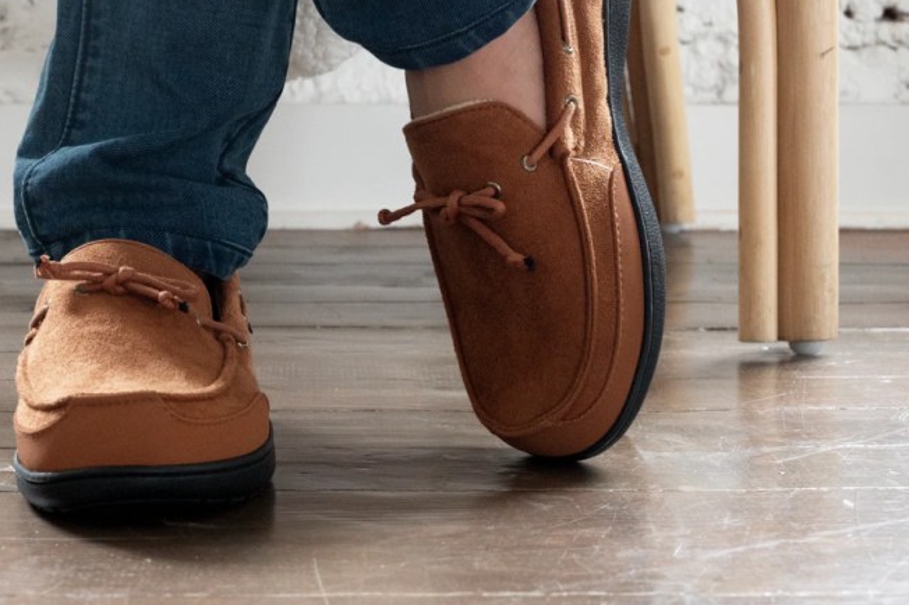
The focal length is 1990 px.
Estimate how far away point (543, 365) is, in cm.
87.2
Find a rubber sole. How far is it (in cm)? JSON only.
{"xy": [622, 145], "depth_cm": 89.7}
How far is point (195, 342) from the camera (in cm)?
87.6
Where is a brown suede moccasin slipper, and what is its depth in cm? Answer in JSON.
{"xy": [552, 218], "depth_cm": 86.7}
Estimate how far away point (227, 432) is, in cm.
83.0
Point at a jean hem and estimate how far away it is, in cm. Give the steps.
Pixel: (158, 239)
Opposite edges: (32, 244), (250, 255)
Size in pixels = sqrt((250 - 32)**2 + (255 - 244)**2) = 218 px
True size ~ 10.1 cm
Depth = focal length * true size / size in pixels = 1990 * 10.1 / 218 = 92.2 cm
